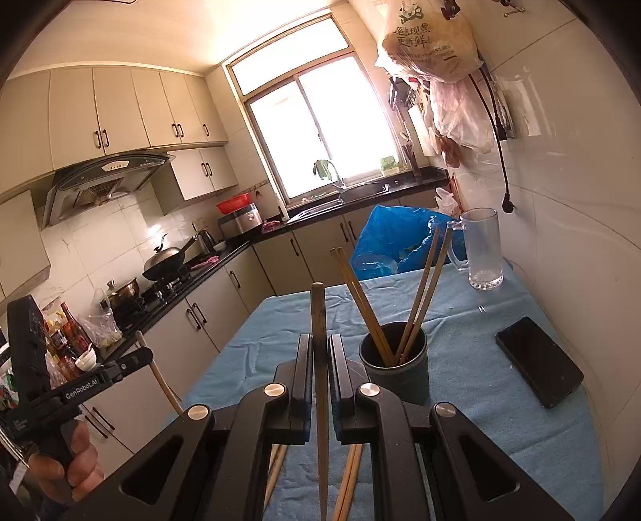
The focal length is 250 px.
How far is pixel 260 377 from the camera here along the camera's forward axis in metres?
0.442

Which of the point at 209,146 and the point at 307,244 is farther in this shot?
the point at 209,146

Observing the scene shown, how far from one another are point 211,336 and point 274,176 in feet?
5.142

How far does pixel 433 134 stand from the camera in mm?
817

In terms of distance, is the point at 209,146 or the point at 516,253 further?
the point at 209,146

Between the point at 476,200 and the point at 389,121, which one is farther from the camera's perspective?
the point at 389,121

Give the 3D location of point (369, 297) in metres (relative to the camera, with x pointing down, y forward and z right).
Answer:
(0.048, 0.564, 0.124)

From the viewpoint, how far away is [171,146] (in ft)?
4.443

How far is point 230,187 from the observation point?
2153mm

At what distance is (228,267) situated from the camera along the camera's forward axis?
4.989ft

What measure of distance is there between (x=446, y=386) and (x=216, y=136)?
236.7cm

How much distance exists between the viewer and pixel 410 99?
4.002 feet

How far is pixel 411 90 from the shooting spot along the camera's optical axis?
109.2 centimetres

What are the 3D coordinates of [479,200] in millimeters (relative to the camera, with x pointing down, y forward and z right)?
(-310, 803, 665)

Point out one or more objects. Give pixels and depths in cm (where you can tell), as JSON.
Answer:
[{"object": "dark cup", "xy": [395, 371], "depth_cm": 23.4}, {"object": "blue plastic bag", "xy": [393, 237], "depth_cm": 83.3}, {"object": "glass mug", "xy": [483, 253]}, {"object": "black phone", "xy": [539, 367]}]

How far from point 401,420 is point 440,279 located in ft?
1.713

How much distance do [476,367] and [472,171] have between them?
2.756 ft

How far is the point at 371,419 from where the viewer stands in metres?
0.069
